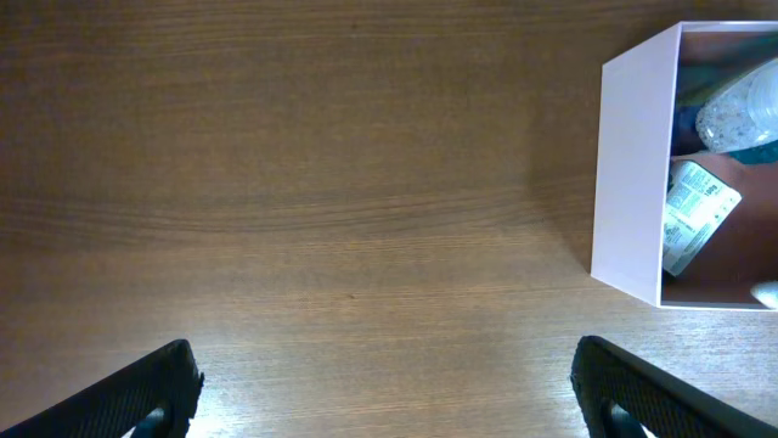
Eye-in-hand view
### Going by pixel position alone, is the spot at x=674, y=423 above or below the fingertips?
Below

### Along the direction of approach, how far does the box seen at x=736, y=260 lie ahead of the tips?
23.3 centimeters

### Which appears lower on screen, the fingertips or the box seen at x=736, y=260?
The fingertips

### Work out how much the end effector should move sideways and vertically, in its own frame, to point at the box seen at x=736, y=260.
Right 31.4 centimeters and down 11.8 centimeters

